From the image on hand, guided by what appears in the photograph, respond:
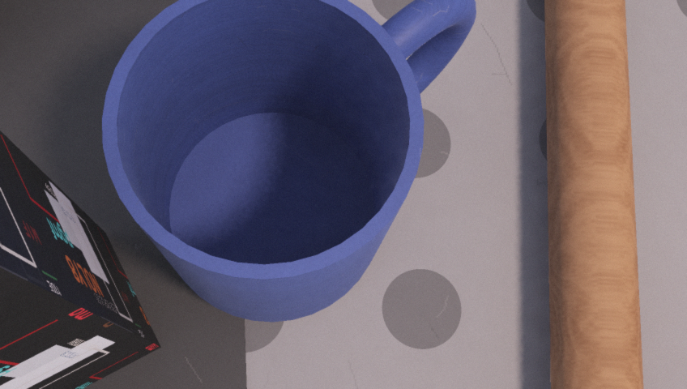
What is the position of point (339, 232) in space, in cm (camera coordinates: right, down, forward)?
(-0.1, 1.1, 23.5)

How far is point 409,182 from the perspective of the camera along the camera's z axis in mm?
163

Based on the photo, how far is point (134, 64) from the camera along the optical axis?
0.167m

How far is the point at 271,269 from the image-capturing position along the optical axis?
15.6cm

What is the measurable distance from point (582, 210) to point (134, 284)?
132mm

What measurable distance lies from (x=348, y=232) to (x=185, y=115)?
6.0cm

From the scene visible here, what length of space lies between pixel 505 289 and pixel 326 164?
0.220 feet

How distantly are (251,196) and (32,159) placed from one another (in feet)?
0.224

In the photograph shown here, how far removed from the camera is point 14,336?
0.441 ft

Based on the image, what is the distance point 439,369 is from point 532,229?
0.174ft

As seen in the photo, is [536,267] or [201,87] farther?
[536,267]

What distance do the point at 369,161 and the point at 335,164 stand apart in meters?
0.015

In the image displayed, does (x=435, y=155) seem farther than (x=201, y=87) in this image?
Yes

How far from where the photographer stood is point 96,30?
0.827 feet

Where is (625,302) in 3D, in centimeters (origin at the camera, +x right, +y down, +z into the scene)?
(7.8, 3.0, 21.6)

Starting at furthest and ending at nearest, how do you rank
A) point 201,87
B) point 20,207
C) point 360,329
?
1. point 360,329
2. point 201,87
3. point 20,207

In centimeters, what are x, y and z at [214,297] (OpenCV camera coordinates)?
(-3.3, 2.6, 20.2)

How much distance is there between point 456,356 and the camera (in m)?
0.233

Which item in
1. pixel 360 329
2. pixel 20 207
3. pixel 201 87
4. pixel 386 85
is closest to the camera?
pixel 20 207

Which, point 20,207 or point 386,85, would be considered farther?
point 386,85

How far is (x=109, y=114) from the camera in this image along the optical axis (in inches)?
6.41

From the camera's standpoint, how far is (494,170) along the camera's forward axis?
24.9 centimetres

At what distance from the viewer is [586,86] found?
0.762ft
